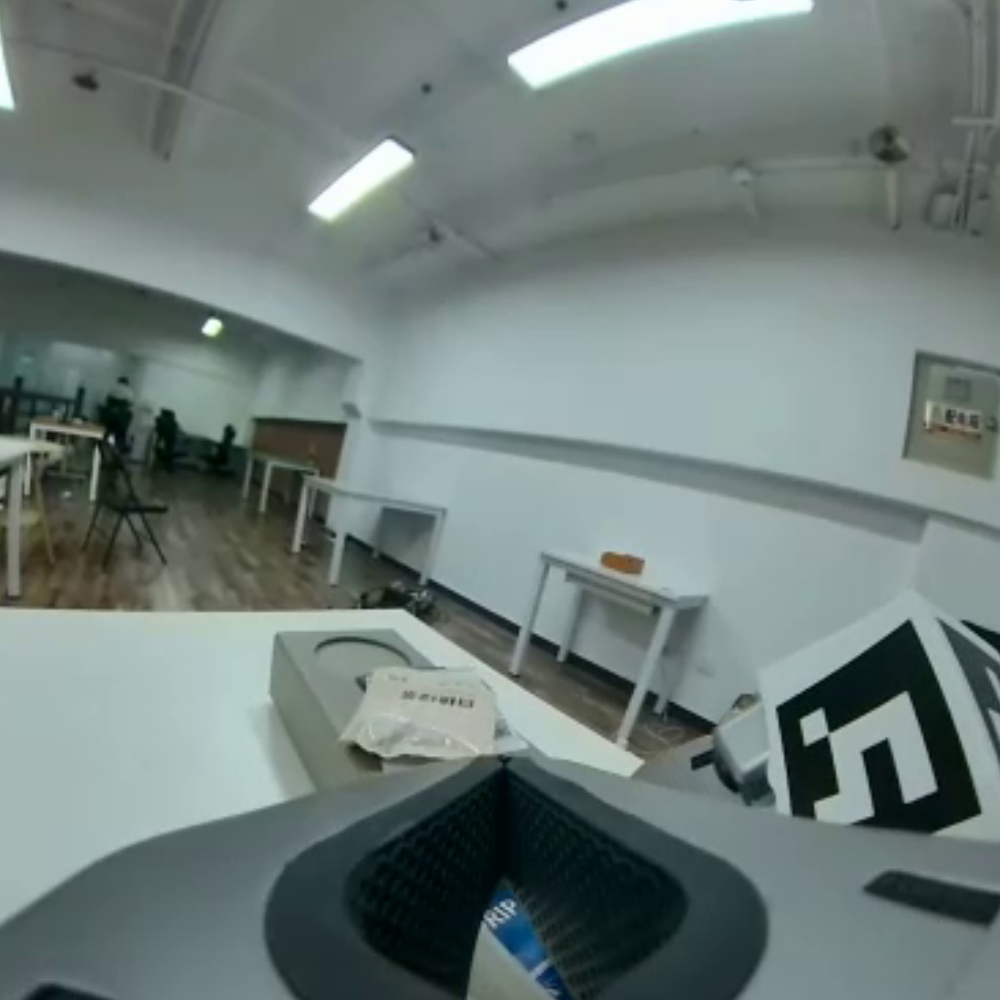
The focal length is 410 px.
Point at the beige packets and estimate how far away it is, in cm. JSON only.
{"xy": [416, 719], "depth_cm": 22.3}
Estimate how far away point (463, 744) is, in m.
0.218
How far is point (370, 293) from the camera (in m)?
4.065
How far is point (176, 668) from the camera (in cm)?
32.3
